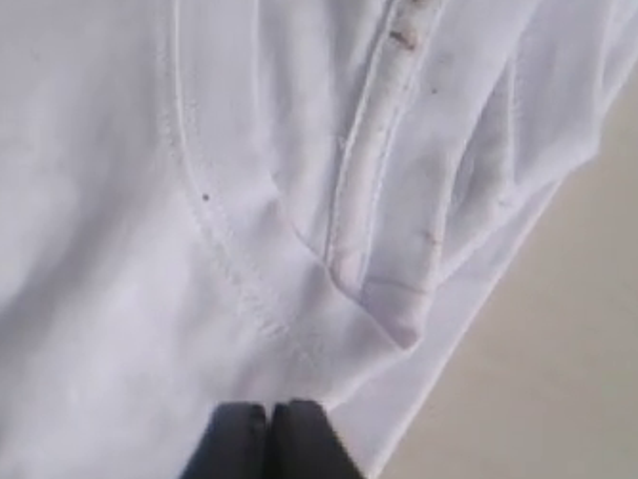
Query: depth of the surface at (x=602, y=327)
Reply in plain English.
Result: In camera coordinates, the surface at (x=602, y=327) has a depth of 21.9 cm.
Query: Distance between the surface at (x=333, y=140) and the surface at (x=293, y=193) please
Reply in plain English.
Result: distance from the surface at (x=333, y=140) to the surface at (x=293, y=193) is roughly 1.7 cm
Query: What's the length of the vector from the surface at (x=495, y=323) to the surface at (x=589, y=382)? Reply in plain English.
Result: A straight line from the surface at (x=495, y=323) to the surface at (x=589, y=382) would be 2.4 cm long.
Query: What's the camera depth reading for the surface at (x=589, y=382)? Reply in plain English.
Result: Seen from the camera, the surface at (x=589, y=382) lies at a depth of 22.2 cm.
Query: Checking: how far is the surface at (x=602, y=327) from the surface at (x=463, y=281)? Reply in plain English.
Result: The actual distance between the surface at (x=602, y=327) and the surface at (x=463, y=281) is close to 3.2 cm.
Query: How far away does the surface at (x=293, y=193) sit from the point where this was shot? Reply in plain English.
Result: In this image, the depth of the surface at (x=293, y=193) is roughly 22.5 cm.
